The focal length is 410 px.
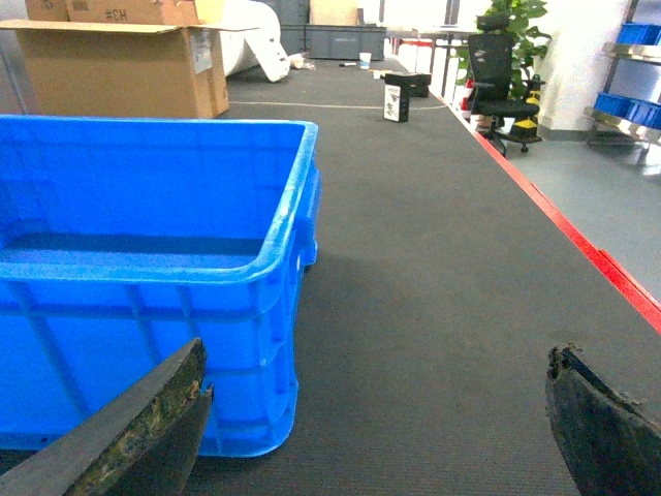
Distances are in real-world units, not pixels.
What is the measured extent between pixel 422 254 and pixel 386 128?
724mm

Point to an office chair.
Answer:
[496,62]

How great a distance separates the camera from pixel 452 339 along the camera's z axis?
42.6cm

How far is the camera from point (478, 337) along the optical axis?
1.412 ft

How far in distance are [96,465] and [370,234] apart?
0.580 m

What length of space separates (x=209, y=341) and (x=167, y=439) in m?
0.166

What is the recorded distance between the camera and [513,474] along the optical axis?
0.302 m

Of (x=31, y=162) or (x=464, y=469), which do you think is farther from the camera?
(x=31, y=162)

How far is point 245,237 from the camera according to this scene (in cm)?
56.5

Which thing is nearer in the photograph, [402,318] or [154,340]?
[154,340]

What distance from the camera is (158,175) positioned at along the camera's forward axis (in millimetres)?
521

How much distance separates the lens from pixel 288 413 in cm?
31.5

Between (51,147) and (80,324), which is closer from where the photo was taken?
(80,324)

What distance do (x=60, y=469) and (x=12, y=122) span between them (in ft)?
1.916

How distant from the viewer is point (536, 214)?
71.9 centimetres

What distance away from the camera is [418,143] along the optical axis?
1.077 m

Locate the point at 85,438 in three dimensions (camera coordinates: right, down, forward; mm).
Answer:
(-42, 30, 68)

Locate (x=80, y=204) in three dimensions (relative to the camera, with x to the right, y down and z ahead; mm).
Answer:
(-344, -70, 546)
